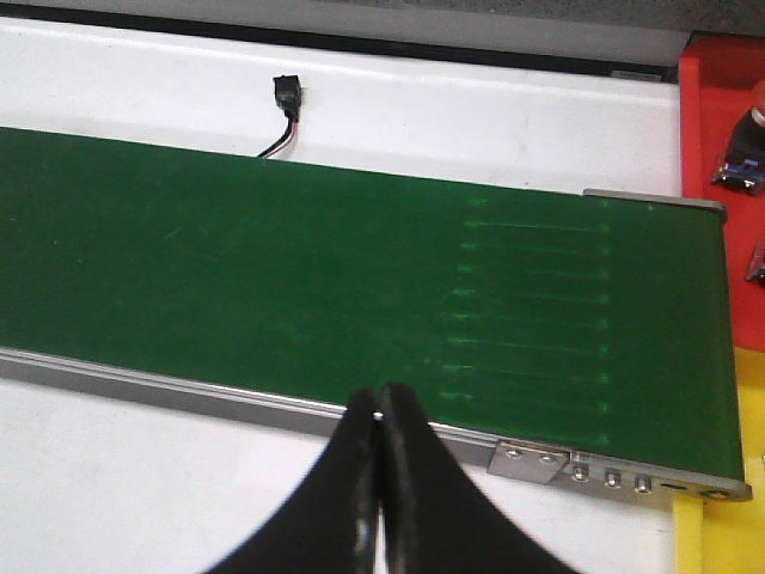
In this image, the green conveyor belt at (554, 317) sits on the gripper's right.
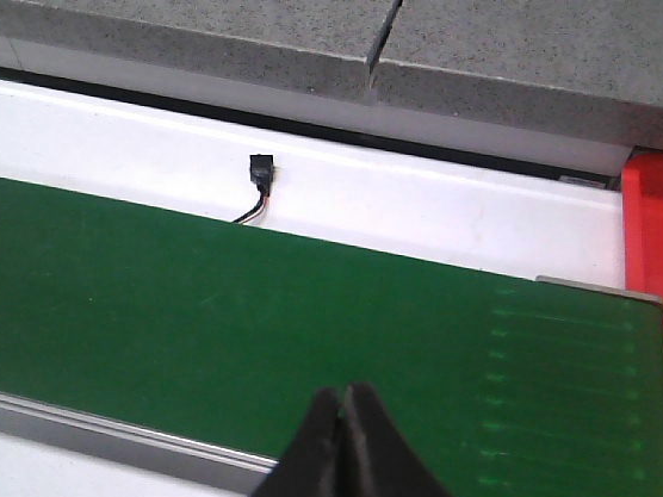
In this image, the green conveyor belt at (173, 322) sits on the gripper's left.
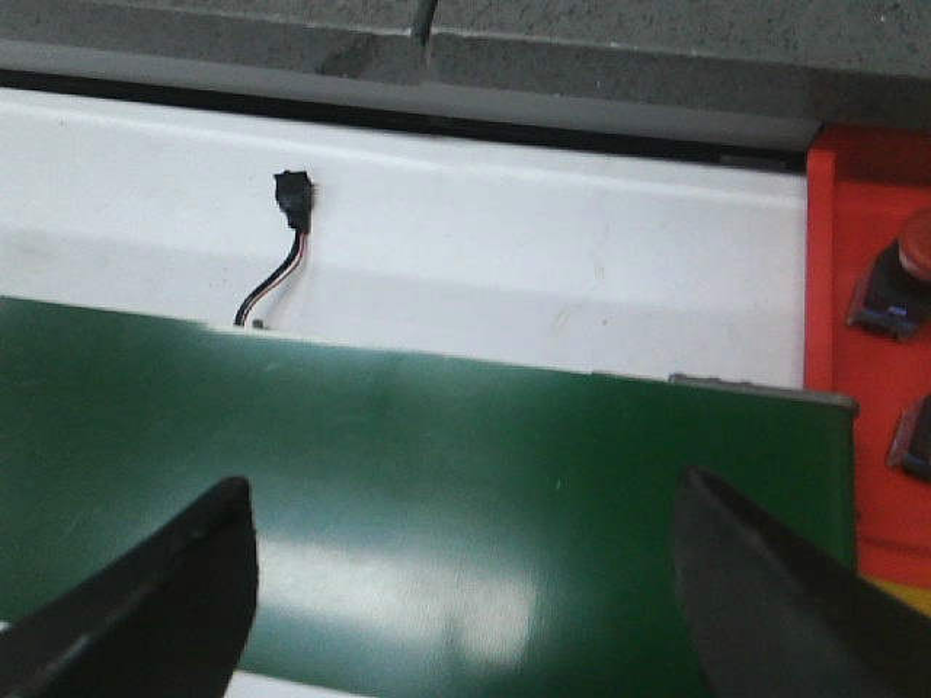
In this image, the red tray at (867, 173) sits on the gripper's right.
